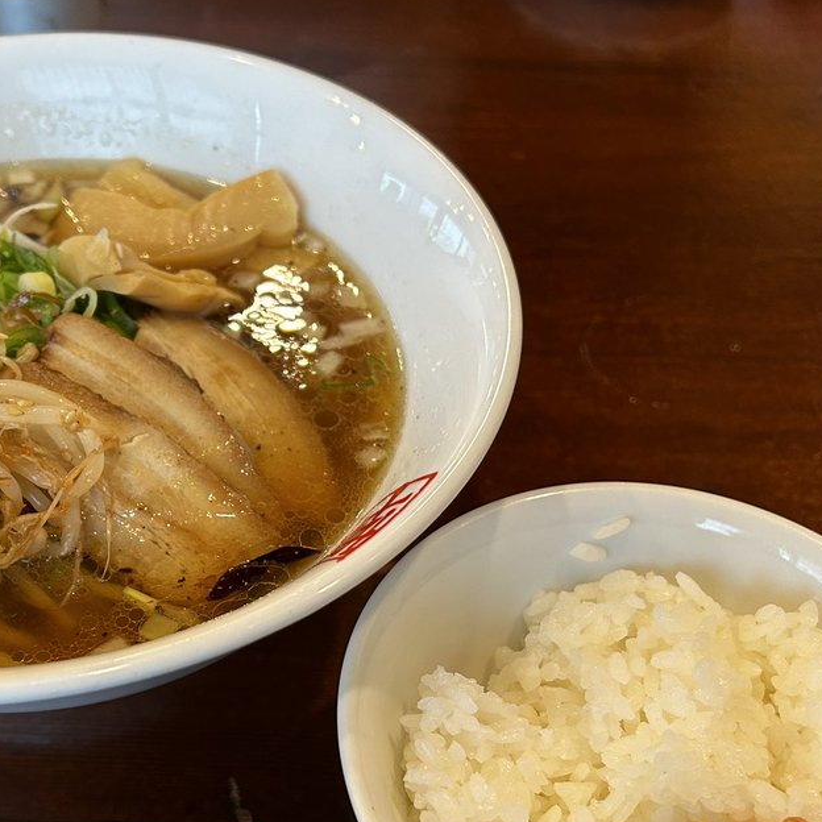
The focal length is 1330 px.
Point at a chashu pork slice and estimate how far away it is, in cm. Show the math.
Position in the image: (158, 507)
Edges: (32, 365), (221, 575)
Apparent span = √((221 - 32)² + (575 - 365)²) = 283 px
Physical span ≈ 5.6 cm
Distance from the camera = focal length · physical span / apparent span = 1330 · 5.6 / 283 = 26.3 cm
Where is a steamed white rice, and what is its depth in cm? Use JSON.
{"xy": [640, 784], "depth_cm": 21.7}
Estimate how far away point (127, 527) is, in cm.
26.1
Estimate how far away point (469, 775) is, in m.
0.22
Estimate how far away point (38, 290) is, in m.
0.30
